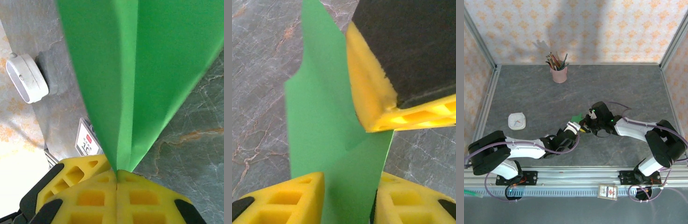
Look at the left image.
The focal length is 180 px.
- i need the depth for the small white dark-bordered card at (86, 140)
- The depth is 27.0 centimeters.
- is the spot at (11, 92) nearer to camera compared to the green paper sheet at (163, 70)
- no
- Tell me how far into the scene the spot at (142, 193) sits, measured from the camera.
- The depth is 7.1 centimeters.
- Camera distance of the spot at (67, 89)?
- That's 29.0 centimeters.
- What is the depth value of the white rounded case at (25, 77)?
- Roughly 33.0 centimeters.
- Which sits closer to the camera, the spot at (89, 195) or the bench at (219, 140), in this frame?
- It's the spot at (89, 195).
